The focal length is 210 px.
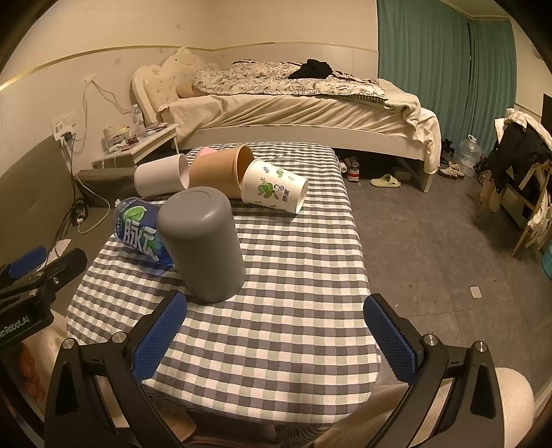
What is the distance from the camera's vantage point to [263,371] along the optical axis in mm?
155

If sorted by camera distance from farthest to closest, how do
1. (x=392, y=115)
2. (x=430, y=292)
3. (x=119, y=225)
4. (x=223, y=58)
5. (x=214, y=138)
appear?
(x=223, y=58)
(x=214, y=138)
(x=392, y=115)
(x=430, y=292)
(x=119, y=225)

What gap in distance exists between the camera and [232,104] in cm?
115.4

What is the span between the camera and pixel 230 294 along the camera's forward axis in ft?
0.693

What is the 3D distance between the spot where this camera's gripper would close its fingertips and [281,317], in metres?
0.082

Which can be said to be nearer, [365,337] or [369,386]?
[369,386]

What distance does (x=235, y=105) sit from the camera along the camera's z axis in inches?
45.43

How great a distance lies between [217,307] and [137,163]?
107.8cm

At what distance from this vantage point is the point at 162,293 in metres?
0.216

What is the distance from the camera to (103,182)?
68.6 centimetres

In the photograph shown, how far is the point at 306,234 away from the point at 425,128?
1.369 m

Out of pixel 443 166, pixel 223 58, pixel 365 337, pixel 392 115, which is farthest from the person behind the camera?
pixel 223 58

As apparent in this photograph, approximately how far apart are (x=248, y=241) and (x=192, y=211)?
0.124 metres

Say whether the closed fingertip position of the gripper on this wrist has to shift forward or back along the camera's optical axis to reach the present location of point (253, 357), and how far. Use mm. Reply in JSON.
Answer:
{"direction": "forward", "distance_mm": 36}

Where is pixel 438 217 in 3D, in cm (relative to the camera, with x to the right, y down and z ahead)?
(106.3, -9.0, 109.8)

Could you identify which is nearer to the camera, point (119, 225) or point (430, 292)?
point (119, 225)

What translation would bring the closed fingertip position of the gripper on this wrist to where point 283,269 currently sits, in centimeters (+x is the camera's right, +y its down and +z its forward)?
(0.7, 0.7, 11.1)

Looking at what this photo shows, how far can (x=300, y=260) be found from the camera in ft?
0.817

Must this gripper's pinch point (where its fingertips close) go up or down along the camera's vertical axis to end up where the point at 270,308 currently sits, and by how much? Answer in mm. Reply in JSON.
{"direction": "down", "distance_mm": 41}

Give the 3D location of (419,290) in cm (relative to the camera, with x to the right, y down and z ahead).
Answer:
(61.6, 25.4, 73.8)

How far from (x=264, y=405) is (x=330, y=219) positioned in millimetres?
250

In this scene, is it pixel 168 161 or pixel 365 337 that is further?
pixel 168 161

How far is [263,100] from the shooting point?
112.1 cm

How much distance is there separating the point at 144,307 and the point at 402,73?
3230 mm

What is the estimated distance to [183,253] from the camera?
16.1cm

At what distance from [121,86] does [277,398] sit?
1705 mm

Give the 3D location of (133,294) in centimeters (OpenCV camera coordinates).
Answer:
(-17.4, 7.8, 21.0)
